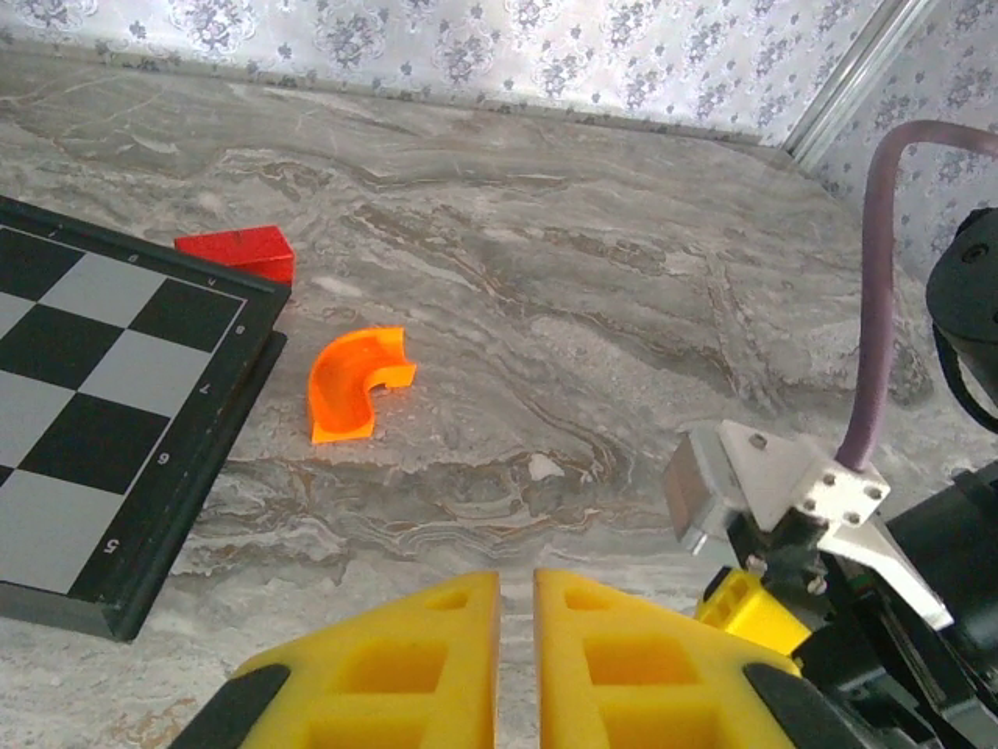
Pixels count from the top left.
### Compute the depth of the small red block in camera coordinates. Measure in centimeters. Reply in plain English.
In this image, the depth of the small red block is roughly 36.0 cm.

### Compute the depth of the checkerboard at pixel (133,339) in camera coordinates. Measure in centimeters. Reply in plain English.
In this image, the depth of the checkerboard is roughly 28.2 cm.

### Is the small red block sitting left or right of the fingertips? Reply in plain English.
Relative to the gripper, the small red block is on the left.

